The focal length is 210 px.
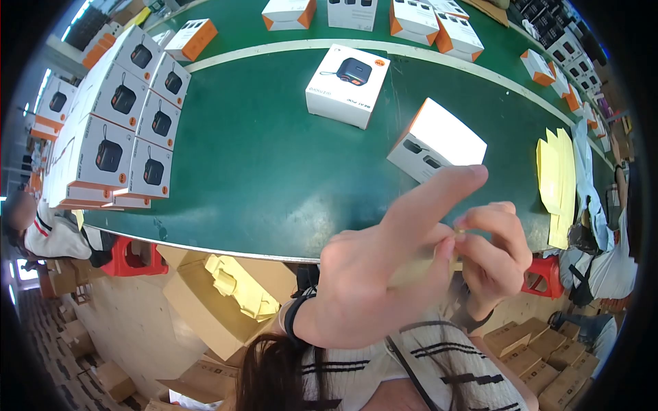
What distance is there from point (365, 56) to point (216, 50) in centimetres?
38.7

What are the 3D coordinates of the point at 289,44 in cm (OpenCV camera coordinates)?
(-6.7, -34.3, 33.6)

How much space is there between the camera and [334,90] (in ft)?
0.85

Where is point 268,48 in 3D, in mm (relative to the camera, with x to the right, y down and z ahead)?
(-111, -338, 337)

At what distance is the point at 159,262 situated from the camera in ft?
3.32

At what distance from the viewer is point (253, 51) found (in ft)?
1.12

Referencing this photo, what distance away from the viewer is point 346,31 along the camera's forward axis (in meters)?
0.34

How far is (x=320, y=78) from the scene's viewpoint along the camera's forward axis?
0.26 meters

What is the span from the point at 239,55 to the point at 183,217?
1.182 ft

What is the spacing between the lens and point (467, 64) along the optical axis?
30.8cm

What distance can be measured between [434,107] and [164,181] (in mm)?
464

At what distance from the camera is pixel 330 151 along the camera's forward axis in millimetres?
319

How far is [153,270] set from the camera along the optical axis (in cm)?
100.0

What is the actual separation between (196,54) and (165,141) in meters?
0.27

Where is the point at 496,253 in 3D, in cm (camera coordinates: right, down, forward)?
(10.6, 2.7, 9.3)

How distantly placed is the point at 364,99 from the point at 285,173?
162 millimetres

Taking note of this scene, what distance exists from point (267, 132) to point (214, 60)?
0.27 m

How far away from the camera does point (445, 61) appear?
0.31 metres
